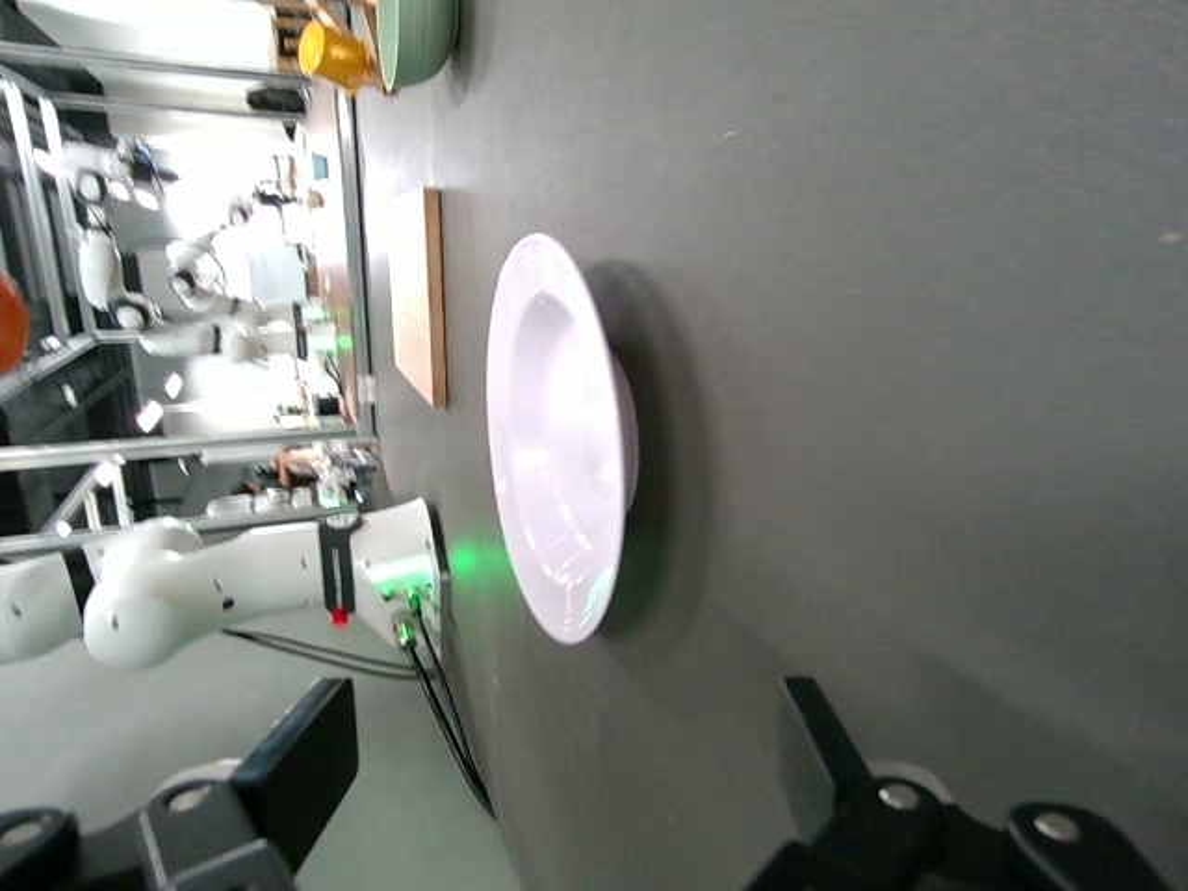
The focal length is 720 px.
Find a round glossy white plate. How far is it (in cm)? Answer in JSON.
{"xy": [563, 435], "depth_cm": 42.4}
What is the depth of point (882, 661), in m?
0.21
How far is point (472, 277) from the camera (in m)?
0.65
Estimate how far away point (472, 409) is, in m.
0.69
